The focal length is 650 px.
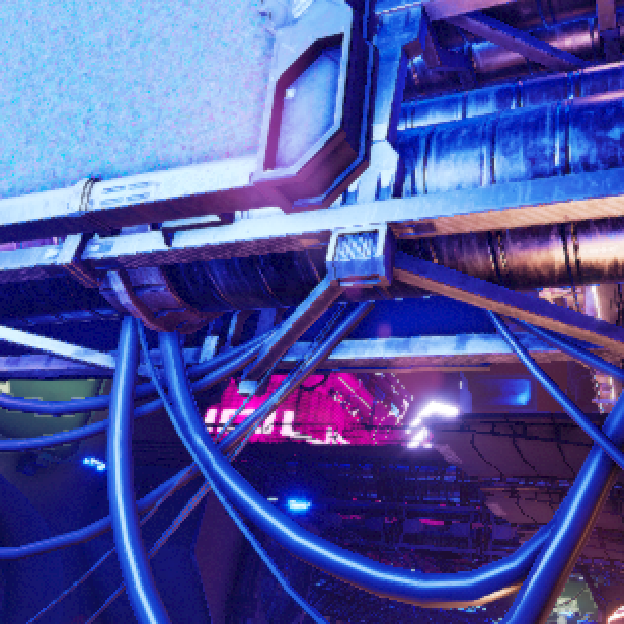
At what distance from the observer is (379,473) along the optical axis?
3715 cm

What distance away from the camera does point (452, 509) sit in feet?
115

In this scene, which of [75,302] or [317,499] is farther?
[317,499]

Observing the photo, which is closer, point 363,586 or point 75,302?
point 363,586

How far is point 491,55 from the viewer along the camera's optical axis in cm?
690

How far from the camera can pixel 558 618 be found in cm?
6006

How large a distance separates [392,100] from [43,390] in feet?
67.5

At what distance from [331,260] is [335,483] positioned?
36722mm

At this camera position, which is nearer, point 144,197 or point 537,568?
point 537,568

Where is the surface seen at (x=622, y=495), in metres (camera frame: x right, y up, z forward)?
(7.49, -4.40, 14.88)

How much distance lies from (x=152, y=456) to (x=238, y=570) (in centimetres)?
648

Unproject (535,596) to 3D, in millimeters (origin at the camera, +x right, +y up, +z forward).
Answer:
(1273, -1605, 3545)

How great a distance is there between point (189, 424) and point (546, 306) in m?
3.06

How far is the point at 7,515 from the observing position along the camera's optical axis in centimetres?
2368

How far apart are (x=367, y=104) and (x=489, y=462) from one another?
484 inches

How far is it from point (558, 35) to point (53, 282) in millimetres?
5616

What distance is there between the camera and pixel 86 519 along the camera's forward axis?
24.5 meters

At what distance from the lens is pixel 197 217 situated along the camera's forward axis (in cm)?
447

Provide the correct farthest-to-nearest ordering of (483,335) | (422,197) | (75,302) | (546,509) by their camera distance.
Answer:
1. (546,509)
2. (75,302)
3. (483,335)
4. (422,197)

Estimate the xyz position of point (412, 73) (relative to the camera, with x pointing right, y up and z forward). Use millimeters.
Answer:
(1179, 2720, 7340)

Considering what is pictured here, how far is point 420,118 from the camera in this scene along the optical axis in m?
5.91

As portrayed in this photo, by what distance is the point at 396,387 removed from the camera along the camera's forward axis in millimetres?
73570

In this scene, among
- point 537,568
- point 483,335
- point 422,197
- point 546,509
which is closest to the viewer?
point 537,568
